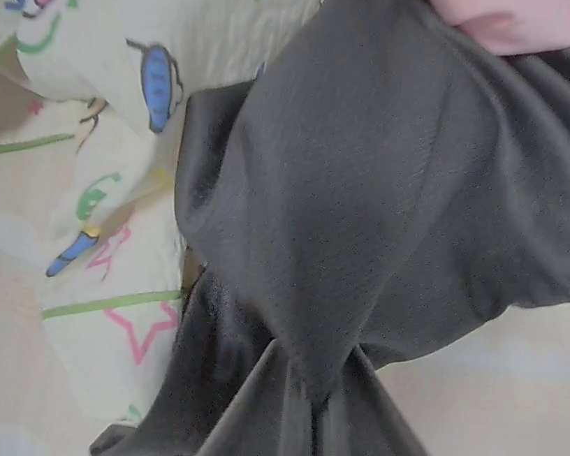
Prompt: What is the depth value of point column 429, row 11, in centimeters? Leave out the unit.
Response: 12.6

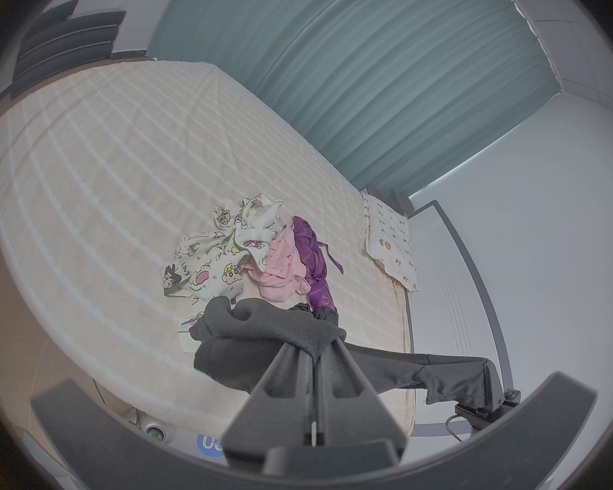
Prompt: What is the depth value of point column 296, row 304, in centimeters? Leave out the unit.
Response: 45.8

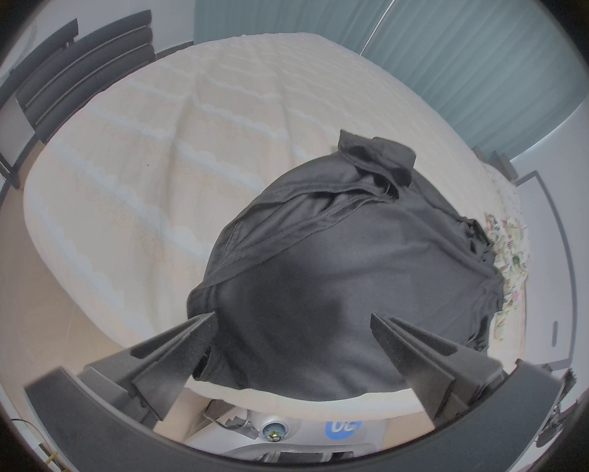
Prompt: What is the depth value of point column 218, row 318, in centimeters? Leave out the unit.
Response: 10.4

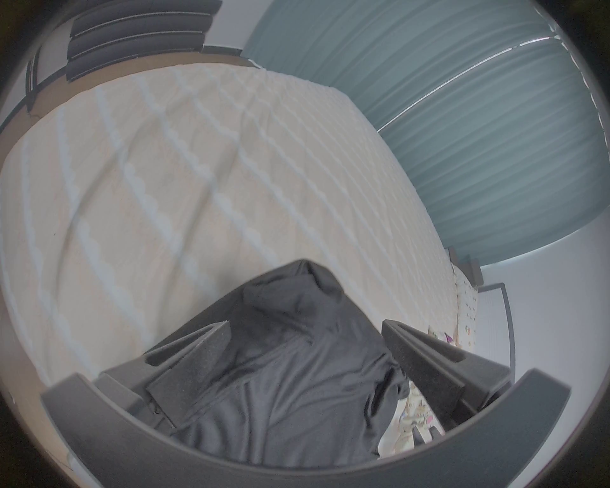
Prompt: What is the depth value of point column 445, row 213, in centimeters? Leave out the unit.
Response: 117.7

